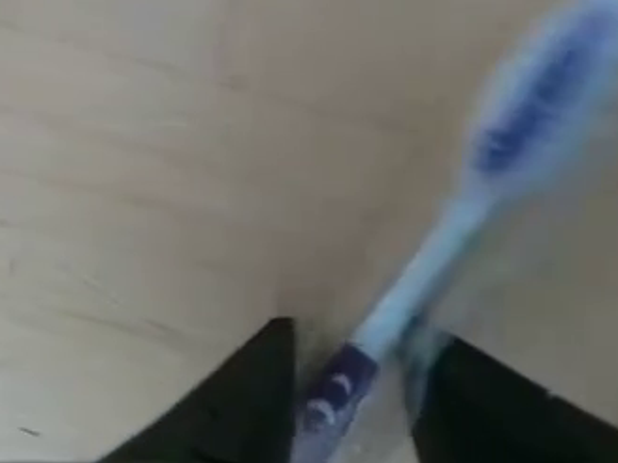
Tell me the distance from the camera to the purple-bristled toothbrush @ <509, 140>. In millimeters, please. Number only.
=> 75
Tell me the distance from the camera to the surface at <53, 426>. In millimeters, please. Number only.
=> 86
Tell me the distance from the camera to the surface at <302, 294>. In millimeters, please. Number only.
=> 80
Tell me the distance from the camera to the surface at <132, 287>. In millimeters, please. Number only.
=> 80
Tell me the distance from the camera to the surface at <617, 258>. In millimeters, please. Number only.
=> 83
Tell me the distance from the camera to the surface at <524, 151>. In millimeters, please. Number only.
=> 76
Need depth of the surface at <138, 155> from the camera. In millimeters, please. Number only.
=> 74
